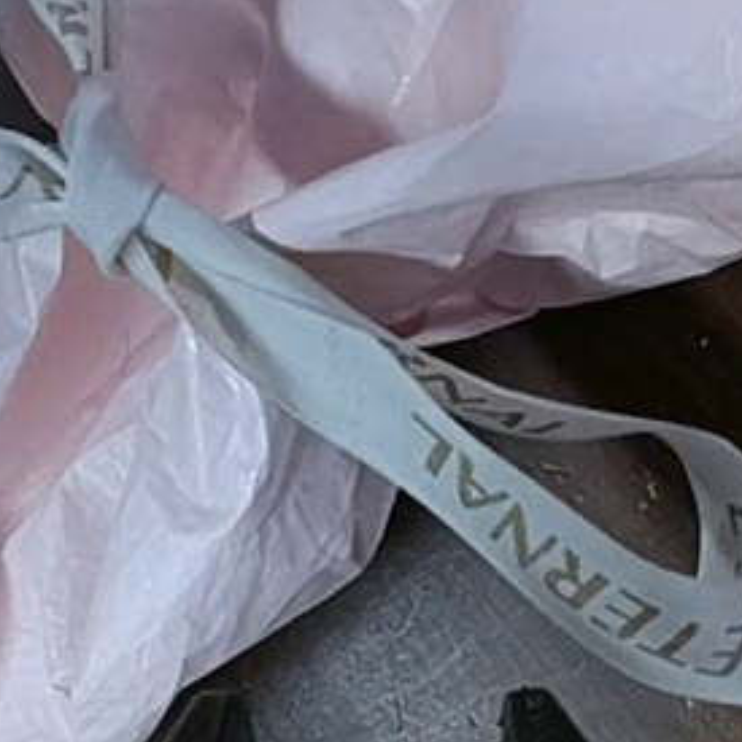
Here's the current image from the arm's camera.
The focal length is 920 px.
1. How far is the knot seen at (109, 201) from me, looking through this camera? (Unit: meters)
Depth: 0.131 m.
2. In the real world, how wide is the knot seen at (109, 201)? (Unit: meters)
My estimate is 0.012 m.
